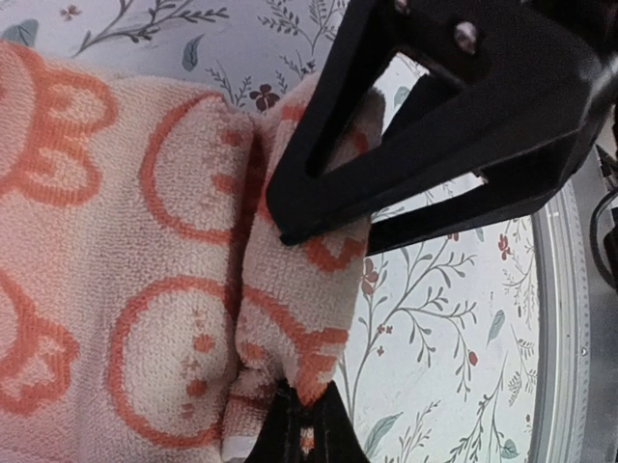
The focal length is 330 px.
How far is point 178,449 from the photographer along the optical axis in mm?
73

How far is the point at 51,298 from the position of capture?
0.227ft

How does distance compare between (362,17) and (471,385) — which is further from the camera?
(471,385)

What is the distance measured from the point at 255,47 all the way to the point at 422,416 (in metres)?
0.196

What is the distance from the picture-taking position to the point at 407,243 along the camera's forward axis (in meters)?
0.105

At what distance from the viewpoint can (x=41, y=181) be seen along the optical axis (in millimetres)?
70

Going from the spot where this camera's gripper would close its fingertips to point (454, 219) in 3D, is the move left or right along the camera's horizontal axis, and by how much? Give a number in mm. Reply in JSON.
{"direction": "right", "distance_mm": 47}

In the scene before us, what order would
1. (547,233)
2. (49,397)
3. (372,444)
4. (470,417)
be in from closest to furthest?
(49,397), (372,444), (470,417), (547,233)

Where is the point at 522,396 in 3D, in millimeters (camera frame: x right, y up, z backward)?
(158, -124, -182)

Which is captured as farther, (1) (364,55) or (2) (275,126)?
(2) (275,126)

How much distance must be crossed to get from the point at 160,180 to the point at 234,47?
0.087 metres

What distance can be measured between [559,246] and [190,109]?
0.344 m

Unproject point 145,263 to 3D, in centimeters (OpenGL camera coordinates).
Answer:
(-4.2, -1.0, -7.9)

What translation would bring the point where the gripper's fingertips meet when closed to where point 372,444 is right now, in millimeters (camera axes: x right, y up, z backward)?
(28, -42, -26)

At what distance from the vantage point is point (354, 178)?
2.77 inches

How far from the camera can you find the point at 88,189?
77 mm

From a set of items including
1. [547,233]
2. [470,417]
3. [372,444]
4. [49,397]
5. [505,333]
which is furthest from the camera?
[547,233]

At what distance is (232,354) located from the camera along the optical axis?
0.087m

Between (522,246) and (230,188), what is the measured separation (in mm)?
232

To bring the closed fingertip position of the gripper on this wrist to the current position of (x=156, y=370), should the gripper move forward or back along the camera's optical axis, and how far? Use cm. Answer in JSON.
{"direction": "back", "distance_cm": 2.1}

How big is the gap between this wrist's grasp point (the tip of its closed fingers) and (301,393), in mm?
19

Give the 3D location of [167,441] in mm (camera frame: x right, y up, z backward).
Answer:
(-38, -59, -72)

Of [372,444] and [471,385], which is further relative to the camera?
[471,385]

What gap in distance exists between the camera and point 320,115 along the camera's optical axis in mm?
78

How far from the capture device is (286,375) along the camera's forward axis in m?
0.080

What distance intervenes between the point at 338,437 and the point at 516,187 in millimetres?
89

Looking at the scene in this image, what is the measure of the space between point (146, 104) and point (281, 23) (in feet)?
0.342
